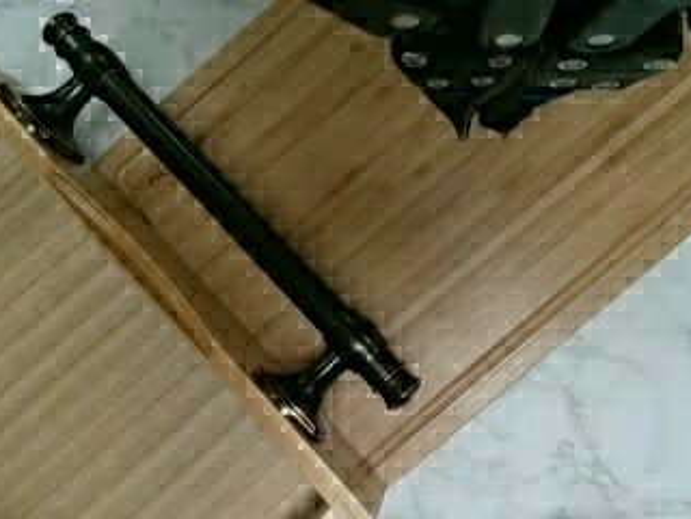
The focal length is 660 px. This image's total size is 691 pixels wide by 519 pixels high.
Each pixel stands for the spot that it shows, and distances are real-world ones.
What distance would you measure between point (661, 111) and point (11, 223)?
43.4cm

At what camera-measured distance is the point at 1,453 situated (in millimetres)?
440

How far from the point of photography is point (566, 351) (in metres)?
0.42

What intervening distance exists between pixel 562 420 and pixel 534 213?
13.2cm

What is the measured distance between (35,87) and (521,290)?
1.201ft

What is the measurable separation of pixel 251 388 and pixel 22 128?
189mm

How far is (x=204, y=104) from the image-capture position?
457 millimetres

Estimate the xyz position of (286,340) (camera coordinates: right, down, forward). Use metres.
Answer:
(-0.039, 0.053, 0.434)

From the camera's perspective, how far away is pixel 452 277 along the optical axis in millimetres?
425

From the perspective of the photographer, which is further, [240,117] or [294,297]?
[240,117]

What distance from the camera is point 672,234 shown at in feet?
1.36

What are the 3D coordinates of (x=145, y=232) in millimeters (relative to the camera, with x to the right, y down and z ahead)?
(-125, -17, 419)

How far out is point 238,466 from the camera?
0.42 m

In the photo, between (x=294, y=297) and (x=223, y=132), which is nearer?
(x=294, y=297)

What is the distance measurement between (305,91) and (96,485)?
290 mm

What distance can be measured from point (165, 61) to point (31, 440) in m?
0.27

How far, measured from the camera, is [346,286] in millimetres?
432

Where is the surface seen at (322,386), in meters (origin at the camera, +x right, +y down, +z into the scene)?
(-0.012, 0.069, 0.363)

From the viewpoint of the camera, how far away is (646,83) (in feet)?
1.39

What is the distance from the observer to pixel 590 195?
0.42 meters
